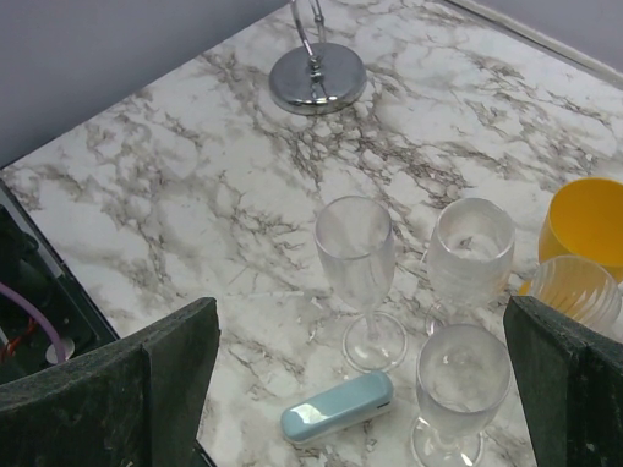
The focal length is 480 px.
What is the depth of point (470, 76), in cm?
71.9
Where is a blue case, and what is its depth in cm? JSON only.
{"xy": [355, 401], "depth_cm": 42.2}
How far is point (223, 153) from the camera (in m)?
0.661
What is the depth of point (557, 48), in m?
0.747
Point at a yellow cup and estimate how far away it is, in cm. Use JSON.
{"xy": [600, 221], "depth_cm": 40.2}
